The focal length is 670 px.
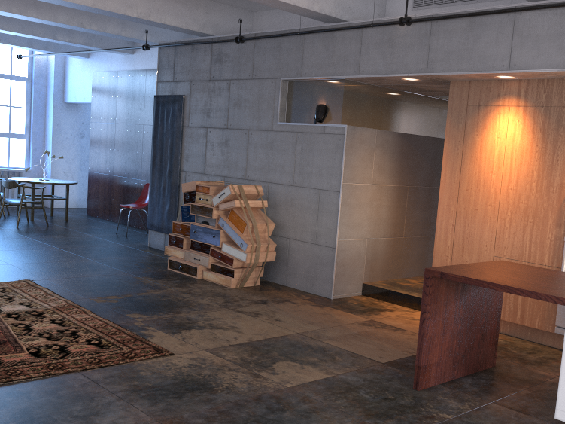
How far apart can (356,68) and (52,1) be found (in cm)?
425

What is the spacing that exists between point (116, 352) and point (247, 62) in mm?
5111

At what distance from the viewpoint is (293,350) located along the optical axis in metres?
5.95

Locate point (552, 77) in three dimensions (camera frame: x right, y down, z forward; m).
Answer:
(2.70, -1.35, 6.49)

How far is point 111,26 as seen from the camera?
1144 centimetres

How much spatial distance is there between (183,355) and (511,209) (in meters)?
3.68

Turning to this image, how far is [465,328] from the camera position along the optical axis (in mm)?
5406

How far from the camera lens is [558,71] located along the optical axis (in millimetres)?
5985

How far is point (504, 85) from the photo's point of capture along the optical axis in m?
6.95

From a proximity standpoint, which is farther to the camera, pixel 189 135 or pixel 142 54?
pixel 142 54

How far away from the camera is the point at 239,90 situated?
31.5ft

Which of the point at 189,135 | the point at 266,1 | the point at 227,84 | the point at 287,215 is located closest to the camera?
the point at 266,1

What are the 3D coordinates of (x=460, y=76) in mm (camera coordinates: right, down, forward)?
(1898, -1452, 7035)

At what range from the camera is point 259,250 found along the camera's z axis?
840cm

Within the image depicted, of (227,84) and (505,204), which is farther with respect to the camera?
(227,84)

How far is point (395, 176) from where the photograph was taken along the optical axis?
8.74 metres

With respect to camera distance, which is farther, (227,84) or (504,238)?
(227,84)

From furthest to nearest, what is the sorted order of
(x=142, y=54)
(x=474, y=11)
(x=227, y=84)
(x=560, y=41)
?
(x=142, y=54)
(x=227, y=84)
(x=474, y=11)
(x=560, y=41)

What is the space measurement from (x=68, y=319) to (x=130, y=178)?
7749 millimetres

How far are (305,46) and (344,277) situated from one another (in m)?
2.98

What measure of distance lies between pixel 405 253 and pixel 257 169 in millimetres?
2357

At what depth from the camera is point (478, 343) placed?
220 inches

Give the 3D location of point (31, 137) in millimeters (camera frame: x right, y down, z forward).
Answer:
(-5862, -1741, 16397)
